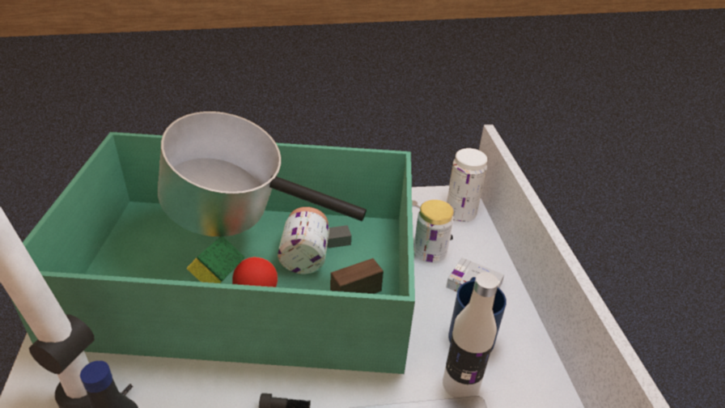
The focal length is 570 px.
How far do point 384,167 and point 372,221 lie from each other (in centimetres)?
13.4

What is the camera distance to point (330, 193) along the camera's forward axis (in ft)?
3.909

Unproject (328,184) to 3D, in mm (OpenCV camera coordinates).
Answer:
(-71, -39, 1179)

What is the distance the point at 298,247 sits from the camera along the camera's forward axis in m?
1.033

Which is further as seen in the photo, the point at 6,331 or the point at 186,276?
the point at 6,331

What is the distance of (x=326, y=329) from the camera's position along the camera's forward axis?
0.860 m

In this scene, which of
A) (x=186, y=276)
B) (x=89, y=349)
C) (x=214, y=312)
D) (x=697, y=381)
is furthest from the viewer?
(x=697, y=381)

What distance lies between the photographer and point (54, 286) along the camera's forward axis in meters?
0.831

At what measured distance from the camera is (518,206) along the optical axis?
3.600 feet

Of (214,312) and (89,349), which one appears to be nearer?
(214,312)

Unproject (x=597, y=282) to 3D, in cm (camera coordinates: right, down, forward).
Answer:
(81.9, 27.5, 198.7)

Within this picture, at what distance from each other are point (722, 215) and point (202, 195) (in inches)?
88.09

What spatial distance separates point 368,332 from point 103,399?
37.3 centimetres

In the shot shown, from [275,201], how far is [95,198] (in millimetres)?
347

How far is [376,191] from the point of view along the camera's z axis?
118.3 centimetres

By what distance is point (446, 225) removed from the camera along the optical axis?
42.21 inches

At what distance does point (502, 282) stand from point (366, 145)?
163.2 centimetres

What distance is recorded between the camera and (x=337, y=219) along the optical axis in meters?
1.215

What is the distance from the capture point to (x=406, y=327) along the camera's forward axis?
33.37 inches

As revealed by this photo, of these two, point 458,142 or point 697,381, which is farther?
point 458,142

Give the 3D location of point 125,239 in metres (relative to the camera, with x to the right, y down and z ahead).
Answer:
(-0.472, 0.070, 1.136)

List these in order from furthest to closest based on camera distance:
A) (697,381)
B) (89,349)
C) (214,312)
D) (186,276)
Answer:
(697,381) → (186,276) → (89,349) → (214,312)

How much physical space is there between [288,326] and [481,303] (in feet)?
0.956
